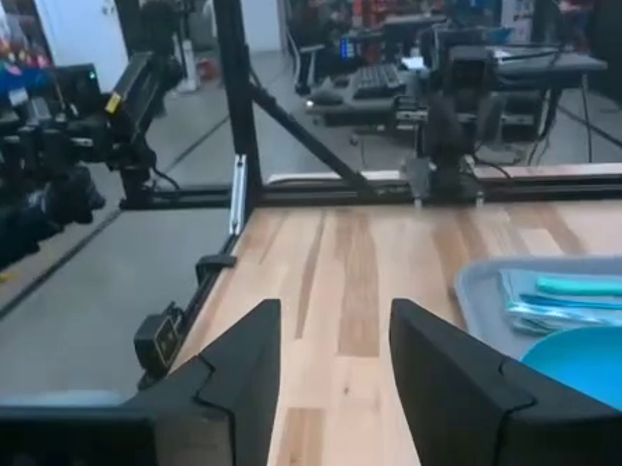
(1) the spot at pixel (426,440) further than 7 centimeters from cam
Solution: yes
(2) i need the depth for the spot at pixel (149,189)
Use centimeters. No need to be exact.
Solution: The depth is 92 centimeters.
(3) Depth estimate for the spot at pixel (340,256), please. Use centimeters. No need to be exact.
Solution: Maybe 70 centimeters.
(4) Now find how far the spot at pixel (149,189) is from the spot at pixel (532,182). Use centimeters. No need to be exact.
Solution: Estimated: 74 centimeters.
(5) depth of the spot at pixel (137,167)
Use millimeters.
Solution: It's about 880 millimeters away.
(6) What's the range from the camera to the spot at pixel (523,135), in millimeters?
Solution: The depth is 622 millimeters.
